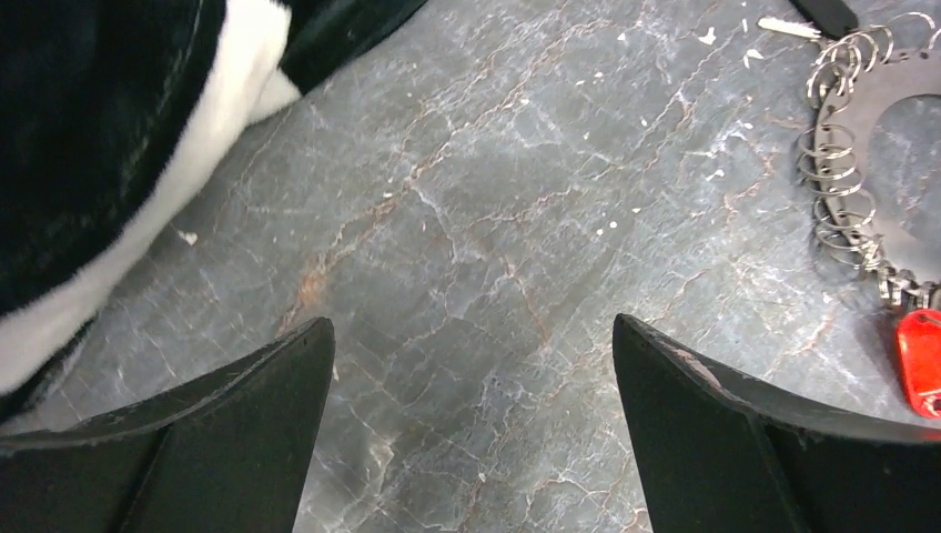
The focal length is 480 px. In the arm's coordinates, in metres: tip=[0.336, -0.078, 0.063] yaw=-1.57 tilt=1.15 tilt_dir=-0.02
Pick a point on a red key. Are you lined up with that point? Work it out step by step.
Red key: at (912, 358)
Spot straight below the gripper: (468, 346)
Error right in the image ≈ 0.192 m
Error up in the image ≈ -0.006 m
Image right, in the arm's axes = (cos(yaw), sin(yaw)) = (cos(-1.57), sin(-1.57)) = (0.001, -1.000)
Image up, in the arm's axes = (-sin(yaw), cos(yaw)) = (1.000, 0.001)
Move = error right × image right + error up × image up = 0.192 × (0.001, -1.000) + (-0.006) × (1.000, 0.001) = (-0.006, -0.192) m
Goal = tip + move = (0.336, -0.078) + (-0.006, -0.192) = (0.330, -0.270) m
Distance to move = √((-0.006)² + (-0.192)²) = 0.192 m
Lined up (within 0.02 m)? 0.192 ≥ 0.02, so no
